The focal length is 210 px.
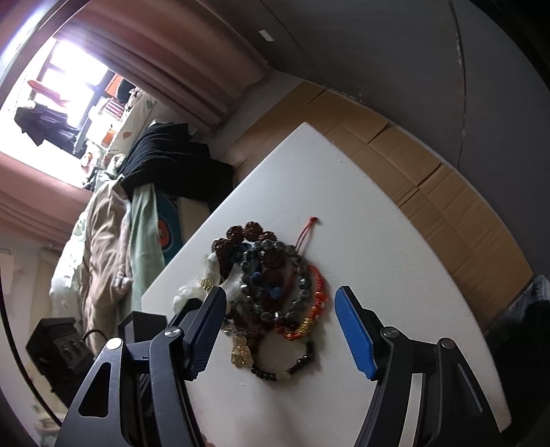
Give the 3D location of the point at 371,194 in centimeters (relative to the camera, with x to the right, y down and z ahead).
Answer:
(7.3, -3.3, 15.3)

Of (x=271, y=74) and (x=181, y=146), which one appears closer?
(x=181, y=146)

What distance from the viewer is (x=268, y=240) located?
0.17 meters

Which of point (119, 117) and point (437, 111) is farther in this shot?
point (119, 117)

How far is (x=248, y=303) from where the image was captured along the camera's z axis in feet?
0.54

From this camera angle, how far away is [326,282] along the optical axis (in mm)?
158

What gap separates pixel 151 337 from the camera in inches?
9.46

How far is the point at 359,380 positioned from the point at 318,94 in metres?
1.13

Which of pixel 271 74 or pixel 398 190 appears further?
pixel 271 74

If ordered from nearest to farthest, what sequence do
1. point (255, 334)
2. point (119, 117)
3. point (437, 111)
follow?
point (255, 334) < point (437, 111) < point (119, 117)

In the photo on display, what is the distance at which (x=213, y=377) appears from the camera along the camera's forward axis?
19.8 cm

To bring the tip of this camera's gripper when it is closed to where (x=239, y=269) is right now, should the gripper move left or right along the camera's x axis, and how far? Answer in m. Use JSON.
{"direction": "left", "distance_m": 0.035}

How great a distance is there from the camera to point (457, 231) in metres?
0.42

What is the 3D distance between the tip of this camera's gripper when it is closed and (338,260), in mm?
56

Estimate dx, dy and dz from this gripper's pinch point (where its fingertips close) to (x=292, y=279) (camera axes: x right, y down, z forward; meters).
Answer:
(0.011, -0.001, 0.045)

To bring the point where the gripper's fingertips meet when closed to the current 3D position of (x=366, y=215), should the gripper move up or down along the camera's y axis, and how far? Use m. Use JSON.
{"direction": "up", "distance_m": 0.053}

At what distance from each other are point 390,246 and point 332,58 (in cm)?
80.1

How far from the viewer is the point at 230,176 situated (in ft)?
3.39

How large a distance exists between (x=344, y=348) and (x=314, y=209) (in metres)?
0.12

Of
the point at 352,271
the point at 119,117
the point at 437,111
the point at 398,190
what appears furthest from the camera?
the point at 119,117

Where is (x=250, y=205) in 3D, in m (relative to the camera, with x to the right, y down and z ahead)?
(-0.031, -0.036, 0.235)

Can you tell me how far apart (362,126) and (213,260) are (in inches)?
30.37

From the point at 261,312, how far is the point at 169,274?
0.22 metres

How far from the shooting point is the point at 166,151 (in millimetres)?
781

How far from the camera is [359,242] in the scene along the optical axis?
0.15 meters

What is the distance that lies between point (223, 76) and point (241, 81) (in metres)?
0.14

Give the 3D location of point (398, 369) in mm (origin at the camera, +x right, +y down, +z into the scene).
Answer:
(37, 40, 48)
